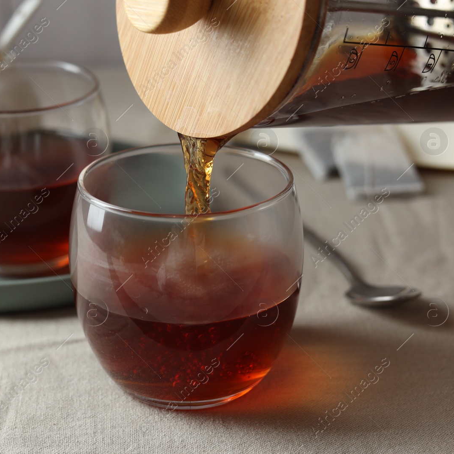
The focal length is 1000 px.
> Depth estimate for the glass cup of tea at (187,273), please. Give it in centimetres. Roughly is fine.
35 cm.
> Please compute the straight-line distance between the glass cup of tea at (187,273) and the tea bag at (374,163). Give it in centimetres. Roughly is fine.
24 cm.
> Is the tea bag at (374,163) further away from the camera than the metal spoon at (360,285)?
Yep.
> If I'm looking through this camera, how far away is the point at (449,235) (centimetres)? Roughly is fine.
49 cm.
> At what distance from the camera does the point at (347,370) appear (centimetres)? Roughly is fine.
39 cm.
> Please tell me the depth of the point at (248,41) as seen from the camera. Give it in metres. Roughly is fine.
0.32 m.
